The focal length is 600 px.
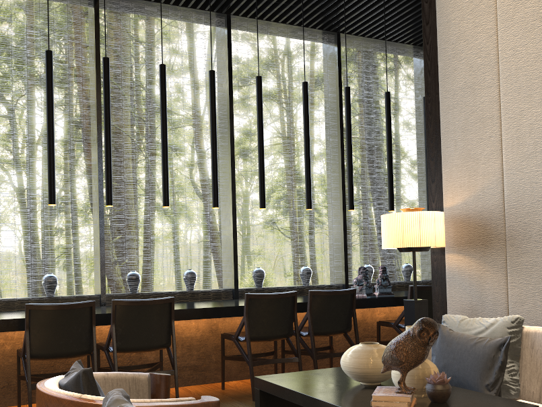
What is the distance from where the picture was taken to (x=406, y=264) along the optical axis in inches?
311

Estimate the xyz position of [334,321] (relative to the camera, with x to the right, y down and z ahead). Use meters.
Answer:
(0.54, 1.00, 4.98)

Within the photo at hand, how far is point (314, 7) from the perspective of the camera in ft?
22.8

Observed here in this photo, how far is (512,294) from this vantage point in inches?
131

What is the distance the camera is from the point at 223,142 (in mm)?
7045

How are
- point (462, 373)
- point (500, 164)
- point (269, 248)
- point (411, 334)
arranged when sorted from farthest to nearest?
point (269, 248), point (500, 164), point (462, 373), point (411, 334)

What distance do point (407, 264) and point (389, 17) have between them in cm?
311

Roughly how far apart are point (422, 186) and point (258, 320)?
4.26 metres

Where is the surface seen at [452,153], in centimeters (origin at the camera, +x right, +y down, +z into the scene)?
(113, -31, 379)

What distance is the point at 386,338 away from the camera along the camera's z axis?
20.0ft

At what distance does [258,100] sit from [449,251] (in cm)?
266

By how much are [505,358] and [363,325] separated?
132 inches

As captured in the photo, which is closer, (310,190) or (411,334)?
(411,334)

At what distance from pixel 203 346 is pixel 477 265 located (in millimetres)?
2610

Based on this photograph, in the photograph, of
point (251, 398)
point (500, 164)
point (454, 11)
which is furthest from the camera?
point (251, 398)

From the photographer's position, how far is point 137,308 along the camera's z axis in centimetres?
418

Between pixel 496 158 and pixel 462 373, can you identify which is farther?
pixel 496 158

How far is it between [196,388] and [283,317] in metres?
1.02

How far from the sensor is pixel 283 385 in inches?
96.4

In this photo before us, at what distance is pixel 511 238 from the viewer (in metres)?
3.36

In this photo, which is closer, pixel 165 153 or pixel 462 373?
pixel 462 373

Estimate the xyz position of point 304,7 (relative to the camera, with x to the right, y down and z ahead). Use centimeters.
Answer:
(37, -220, 696)

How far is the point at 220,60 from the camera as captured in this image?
7.00 metres
